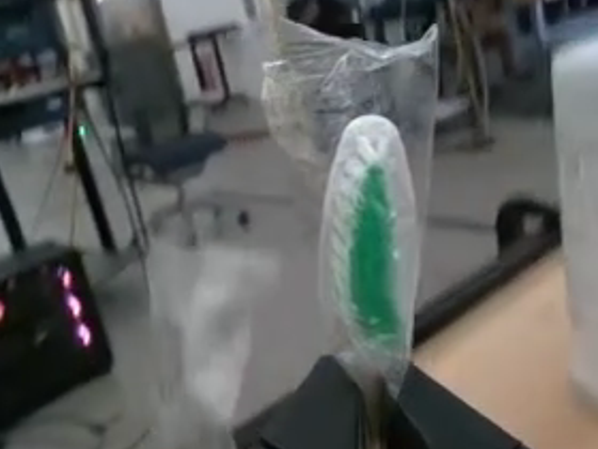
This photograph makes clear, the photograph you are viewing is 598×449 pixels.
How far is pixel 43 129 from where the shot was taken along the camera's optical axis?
9.524 ft

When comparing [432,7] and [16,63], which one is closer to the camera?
[16,63]

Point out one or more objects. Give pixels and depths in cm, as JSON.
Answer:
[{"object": "plastic-wrapped toothbrush", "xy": [362, 246], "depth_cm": 9.9}]

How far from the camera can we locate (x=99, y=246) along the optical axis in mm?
3482

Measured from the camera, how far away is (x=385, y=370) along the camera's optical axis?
9.6 centimetres

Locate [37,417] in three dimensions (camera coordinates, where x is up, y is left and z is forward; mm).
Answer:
(-644, 871, 2265)

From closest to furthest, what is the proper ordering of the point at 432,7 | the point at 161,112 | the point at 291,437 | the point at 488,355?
1. the point at 291,437
2. the point at 488,355
3. the point at 161,112
4. the point at 432,7

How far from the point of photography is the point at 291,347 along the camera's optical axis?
2.376m

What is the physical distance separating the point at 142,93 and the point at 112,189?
0.506m

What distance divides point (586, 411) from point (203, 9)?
196.97 inches

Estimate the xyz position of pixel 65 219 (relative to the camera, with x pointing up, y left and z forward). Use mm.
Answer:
(23, 1174, 3476)

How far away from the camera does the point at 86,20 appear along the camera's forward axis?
9.656ft

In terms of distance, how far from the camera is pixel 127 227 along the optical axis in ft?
11.696

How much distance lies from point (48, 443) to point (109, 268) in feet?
4.381

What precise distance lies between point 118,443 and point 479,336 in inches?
68.15

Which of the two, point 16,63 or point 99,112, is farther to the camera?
point 99,112

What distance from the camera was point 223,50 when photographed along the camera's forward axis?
16.759 ft

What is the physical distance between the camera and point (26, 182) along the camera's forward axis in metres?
3.380
